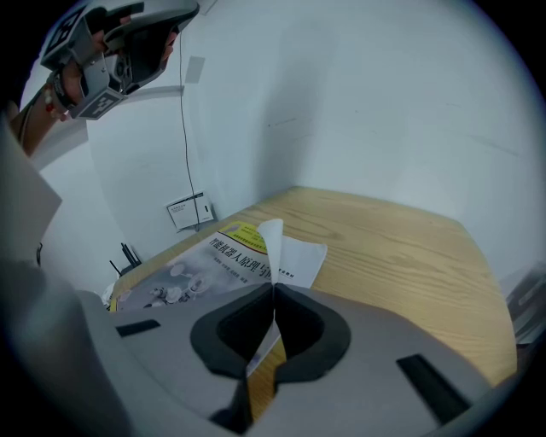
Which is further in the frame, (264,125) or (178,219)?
(178,219)

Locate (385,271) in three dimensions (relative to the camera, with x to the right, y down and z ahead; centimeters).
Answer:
(14.4, 7.0, 13.0)

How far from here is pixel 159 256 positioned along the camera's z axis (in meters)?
0.20

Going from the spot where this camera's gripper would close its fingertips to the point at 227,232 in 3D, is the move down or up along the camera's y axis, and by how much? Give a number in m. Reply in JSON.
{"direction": "up", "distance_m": 0.028}

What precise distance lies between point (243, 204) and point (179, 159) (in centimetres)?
56.4

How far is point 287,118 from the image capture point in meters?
0.40

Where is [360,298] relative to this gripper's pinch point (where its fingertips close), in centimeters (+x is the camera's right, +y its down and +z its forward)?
(10.0, 3.3, 0.4)

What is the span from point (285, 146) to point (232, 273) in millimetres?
478

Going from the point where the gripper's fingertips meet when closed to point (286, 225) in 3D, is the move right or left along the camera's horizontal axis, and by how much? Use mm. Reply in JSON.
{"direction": "right", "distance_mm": 30}

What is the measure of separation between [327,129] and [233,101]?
0.50m

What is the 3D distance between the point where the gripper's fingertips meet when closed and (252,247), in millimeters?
80

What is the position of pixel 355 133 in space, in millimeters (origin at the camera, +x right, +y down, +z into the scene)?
(234, -246, 298)

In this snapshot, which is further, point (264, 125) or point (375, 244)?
point (264, 125)

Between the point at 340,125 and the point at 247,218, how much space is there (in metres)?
0.38

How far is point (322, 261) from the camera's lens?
0.17 metres

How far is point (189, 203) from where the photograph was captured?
2.681ft

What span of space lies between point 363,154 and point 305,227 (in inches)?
11.57

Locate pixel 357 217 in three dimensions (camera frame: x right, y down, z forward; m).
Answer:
(0.181, -0.003, 0.255)

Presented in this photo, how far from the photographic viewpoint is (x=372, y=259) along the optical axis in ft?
0.50

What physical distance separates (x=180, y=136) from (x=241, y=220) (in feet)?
2.92

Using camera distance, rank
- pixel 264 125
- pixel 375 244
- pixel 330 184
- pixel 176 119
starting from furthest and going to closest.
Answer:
pixel 176 119
pixel 264 125
pixel 330 184
pixel 375 244

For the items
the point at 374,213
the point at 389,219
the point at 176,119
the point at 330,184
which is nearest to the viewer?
the point at 389,219

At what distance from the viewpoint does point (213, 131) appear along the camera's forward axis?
677 millimetres

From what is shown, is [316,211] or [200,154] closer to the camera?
[316,211]

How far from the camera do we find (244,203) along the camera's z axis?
79.8 centimetres

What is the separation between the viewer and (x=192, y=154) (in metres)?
0.78

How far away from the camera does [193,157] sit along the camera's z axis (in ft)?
2.58
